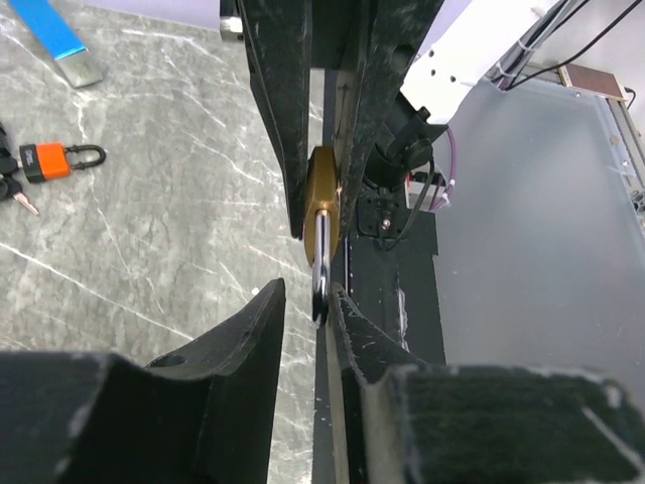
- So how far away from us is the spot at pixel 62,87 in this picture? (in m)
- 0.517 meters.
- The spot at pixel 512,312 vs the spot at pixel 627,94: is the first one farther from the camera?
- No.
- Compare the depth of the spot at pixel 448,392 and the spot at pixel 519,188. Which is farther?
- The spot at pixel 519,188.
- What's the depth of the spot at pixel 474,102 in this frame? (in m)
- 0.681 meters.
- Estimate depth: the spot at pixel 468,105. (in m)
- 0.674 meters.
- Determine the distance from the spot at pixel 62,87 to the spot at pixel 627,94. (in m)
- 1.016 meters.
